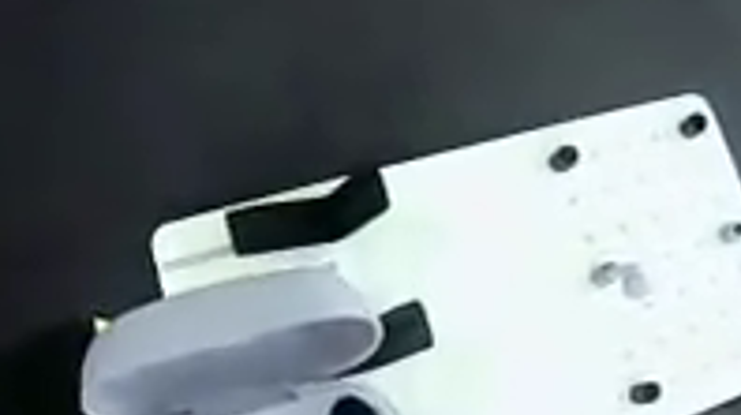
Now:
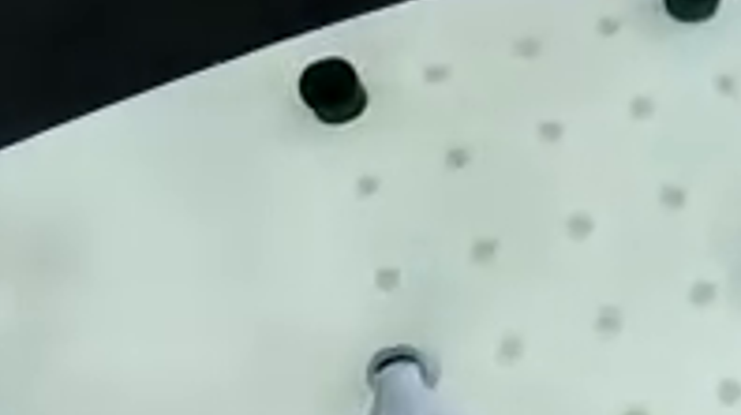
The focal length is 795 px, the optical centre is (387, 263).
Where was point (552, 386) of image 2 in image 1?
[657, 284]
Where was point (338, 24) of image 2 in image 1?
[556, 128]
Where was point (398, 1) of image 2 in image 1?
[573, 119]
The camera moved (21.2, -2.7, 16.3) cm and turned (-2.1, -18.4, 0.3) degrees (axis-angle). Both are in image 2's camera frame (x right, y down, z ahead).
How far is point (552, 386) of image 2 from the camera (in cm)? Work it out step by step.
Same point in image 1: (657, 284)
Lens distortion: too large to triangulate
Estimated depth ≈ 14.9 cm
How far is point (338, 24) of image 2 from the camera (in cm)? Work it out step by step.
Same point in image 1: (556, 128)
Lens distortion: too large to triangulate
Estimated depth ≈ 17.3 cm
